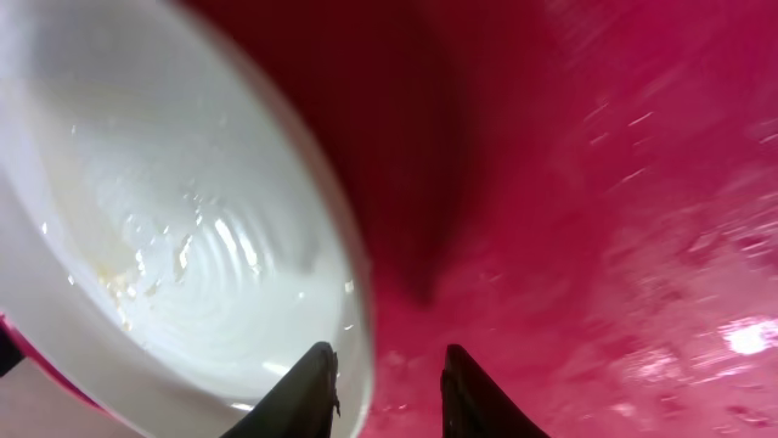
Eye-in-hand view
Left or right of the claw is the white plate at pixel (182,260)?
Left
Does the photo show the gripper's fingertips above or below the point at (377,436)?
Above
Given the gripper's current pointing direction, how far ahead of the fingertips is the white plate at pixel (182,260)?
4.7 cm
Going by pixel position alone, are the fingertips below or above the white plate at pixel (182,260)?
Below
